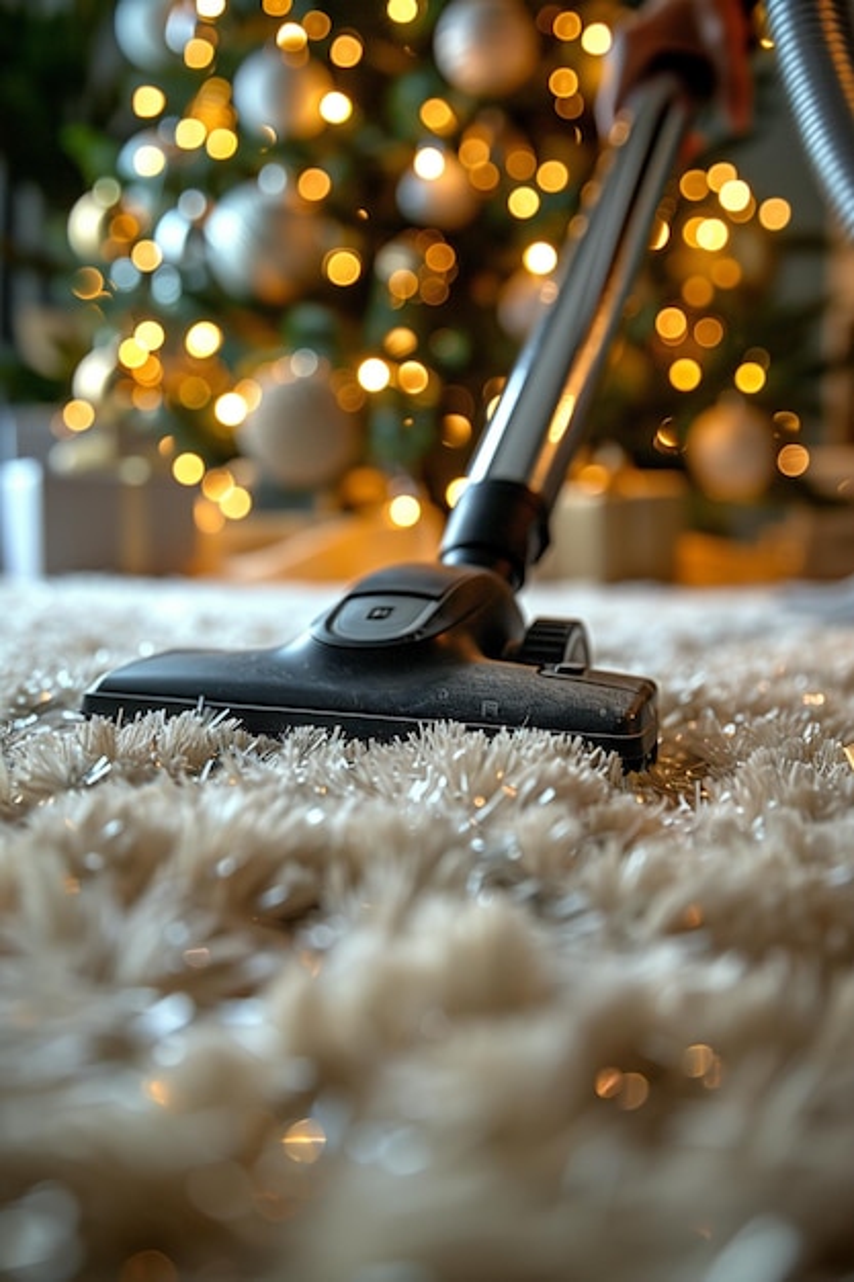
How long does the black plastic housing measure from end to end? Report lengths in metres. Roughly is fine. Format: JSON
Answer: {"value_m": 0.3}
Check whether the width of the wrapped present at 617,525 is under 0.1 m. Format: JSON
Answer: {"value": false}
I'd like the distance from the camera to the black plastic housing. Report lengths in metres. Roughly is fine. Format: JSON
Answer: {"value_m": 0.9}
